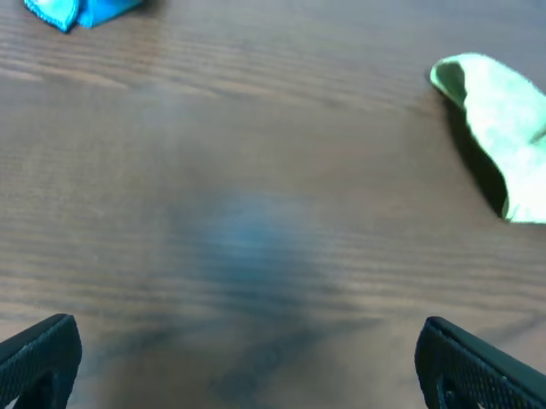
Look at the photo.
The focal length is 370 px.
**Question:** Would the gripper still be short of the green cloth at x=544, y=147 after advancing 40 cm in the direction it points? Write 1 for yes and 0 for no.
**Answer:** 0

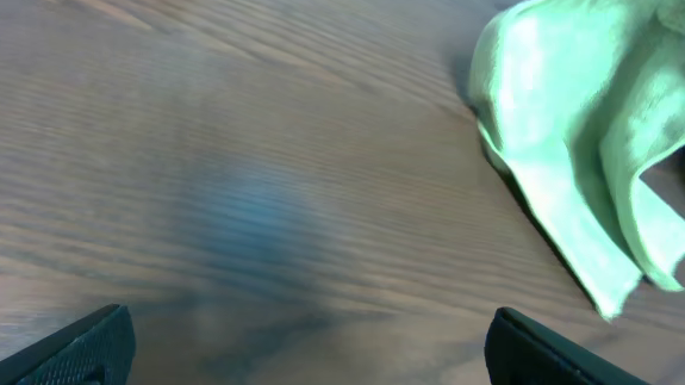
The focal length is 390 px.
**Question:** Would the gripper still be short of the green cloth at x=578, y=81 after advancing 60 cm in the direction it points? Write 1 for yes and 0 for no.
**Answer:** 0

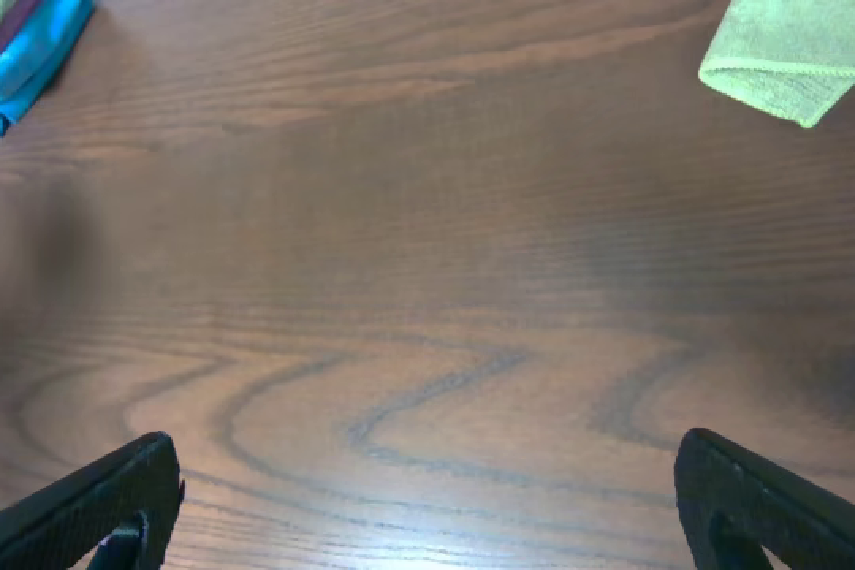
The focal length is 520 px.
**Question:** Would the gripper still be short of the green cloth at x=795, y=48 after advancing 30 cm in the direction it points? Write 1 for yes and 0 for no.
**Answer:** 0

